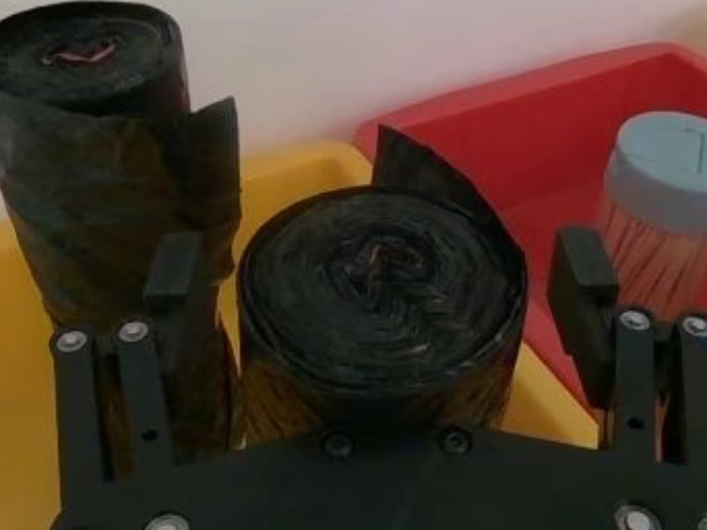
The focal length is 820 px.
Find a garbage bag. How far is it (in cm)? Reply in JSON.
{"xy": [381, 319], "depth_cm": 12.3}
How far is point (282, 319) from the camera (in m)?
0.14
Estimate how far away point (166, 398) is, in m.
0.14
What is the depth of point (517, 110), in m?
0.37
